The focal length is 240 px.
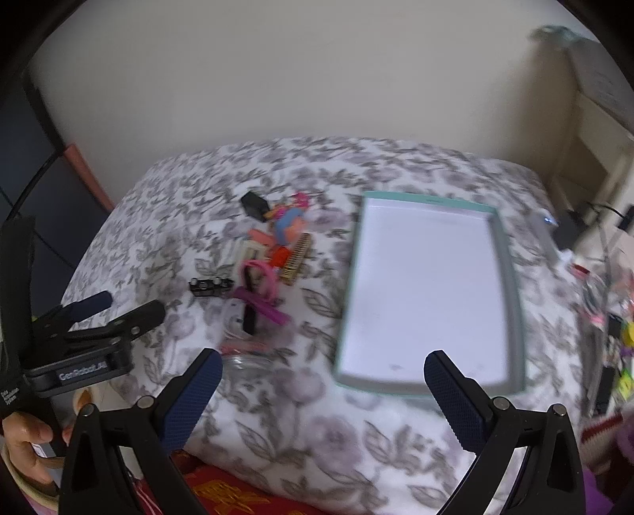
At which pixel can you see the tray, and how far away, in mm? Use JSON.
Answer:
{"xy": [354, 278], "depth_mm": 292}

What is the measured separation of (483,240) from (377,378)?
265mm

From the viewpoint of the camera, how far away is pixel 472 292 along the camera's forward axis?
0.282m

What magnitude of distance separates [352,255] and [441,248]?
133 millimetres

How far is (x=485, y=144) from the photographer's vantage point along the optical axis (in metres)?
0.423

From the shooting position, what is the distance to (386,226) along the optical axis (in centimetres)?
35.9

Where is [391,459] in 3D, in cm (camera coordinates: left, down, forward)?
(-7.5, 19.3, 20.1)

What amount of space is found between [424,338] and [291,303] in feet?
0.573

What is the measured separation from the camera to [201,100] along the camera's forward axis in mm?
510

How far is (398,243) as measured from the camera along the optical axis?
1.114 feet

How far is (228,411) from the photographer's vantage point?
0.254 metres

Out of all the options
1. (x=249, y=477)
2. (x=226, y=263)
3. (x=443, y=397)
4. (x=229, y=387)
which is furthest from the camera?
(x=226, y=263)

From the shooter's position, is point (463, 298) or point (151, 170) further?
point (151, 170)

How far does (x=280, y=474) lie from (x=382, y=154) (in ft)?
1.894

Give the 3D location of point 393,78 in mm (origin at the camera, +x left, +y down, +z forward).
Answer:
(-156, -439, 380)

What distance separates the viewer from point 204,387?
0.279 ft

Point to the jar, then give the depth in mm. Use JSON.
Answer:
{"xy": [245, 358], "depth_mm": 232}

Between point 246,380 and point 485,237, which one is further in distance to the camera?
point 485,237

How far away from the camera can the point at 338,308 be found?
0.307 m
